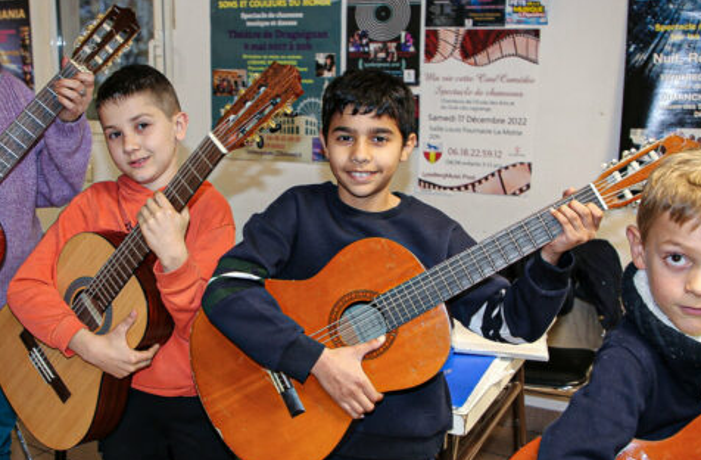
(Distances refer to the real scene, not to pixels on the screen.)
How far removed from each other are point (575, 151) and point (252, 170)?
4.94ft

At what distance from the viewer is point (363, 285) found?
161cm

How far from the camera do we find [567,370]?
2.90 m

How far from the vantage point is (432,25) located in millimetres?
3180

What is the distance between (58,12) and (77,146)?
93.9 inches

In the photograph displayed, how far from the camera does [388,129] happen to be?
1.64 metres

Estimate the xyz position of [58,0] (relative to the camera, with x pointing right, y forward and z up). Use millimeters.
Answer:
(-1605, 3974, 1257)

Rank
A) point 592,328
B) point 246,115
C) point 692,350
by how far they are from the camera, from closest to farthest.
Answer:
1. point 692,350
2. point 246,115
3. point 592,328

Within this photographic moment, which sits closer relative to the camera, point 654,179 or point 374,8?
point 654,179

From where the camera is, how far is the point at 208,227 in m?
1.81

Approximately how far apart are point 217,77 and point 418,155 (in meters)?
1.09

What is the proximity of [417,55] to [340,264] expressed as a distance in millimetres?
1830

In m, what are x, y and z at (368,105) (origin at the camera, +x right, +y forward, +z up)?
(0.04, 1.63, 0.27)

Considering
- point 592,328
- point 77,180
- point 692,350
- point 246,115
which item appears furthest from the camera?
point 592,328

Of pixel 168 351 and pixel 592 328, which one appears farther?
pixel 592 328

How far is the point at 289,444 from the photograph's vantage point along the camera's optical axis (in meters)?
1.59

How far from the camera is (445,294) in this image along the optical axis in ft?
5.00

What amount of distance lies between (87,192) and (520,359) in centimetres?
135

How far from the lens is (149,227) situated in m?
1.62

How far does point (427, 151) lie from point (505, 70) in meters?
0.47

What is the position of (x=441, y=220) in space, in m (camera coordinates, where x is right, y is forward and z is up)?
(0.20, 1.69, 0.02)

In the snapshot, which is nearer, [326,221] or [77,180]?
[326,221]

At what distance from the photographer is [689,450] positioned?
4.05ft
